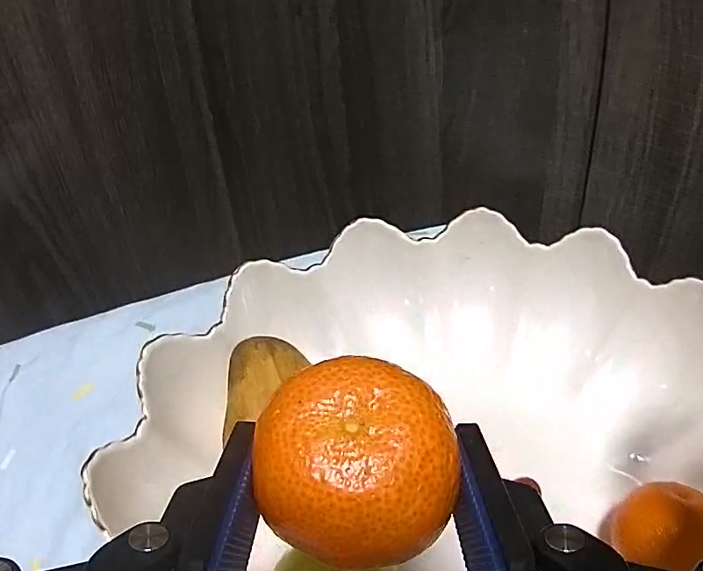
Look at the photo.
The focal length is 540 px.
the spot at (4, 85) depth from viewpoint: 34.4cm.
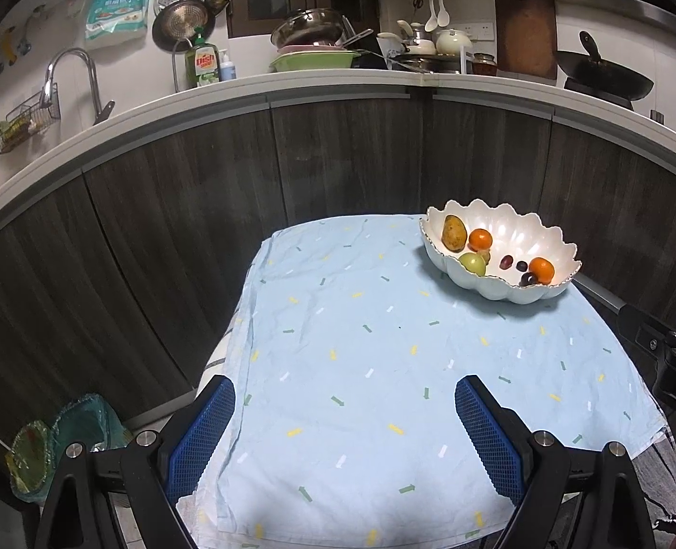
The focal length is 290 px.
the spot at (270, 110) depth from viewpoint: 52.6cm.
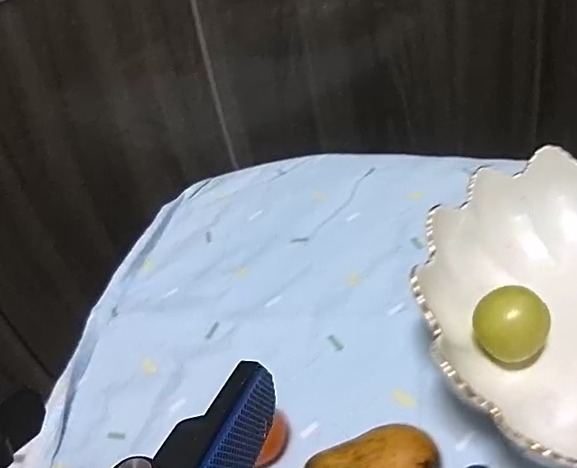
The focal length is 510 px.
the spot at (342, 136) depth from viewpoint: 62.7cm.
